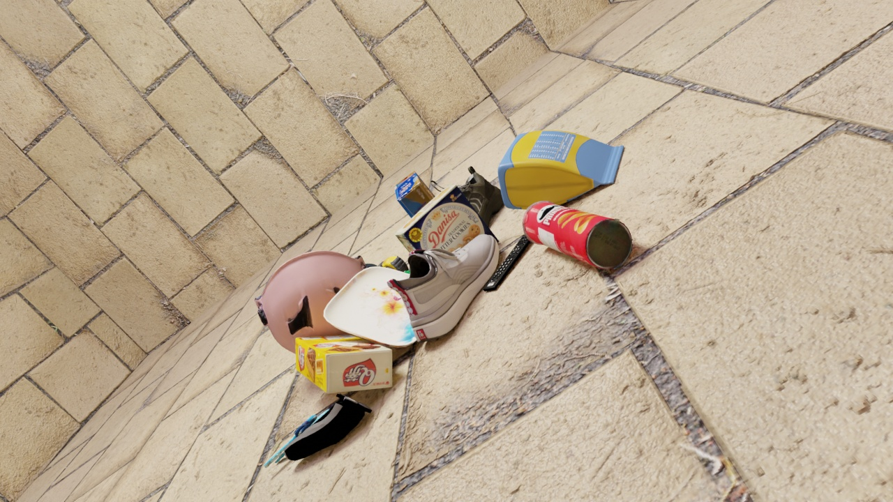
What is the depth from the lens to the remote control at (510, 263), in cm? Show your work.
Edges: (527, 237), (486, 291)
True size across the line of sight ≈ 11.6 cm
Size in pixels = √((527 - 486)² + (291 - 237)²) = 68 px
Focal length ≈ 640 px
Distance = focal length × true size / size in pixels = 640 × 11.6 / 68 = 109.2 cm
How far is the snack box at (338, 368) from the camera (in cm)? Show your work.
Edges: (295, 363), (393, 360)
True size across the line of sight ≈ 16.5 cm
Size in pixels = √((393 - 295)² + (363 - 360)²) = 98 px
Distance = focal length × true size / size in pixels = 640 × 16.5 / 98 = 107.8 cm
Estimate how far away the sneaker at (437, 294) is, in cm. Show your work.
Edges: (403, 304), (500, 253)
True size across the line of sight ≈ 18.6 cm
Size in pixels = √((500 - 403)² + (304 - 253)²) = 110 px
Distance = focal length × true size / size in pixels = 640 × 18.6 / 110 = 108.2 cm
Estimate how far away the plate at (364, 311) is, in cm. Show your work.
Edges: (323, 315), (409, 315)
True size across the line of sight ≈ 15.3 cm
Size in pixels = 409 - 323 = 86 px
Distance = focal length × true size / size in pixels = 640 × 15.3 / 86 = 113.9 cm
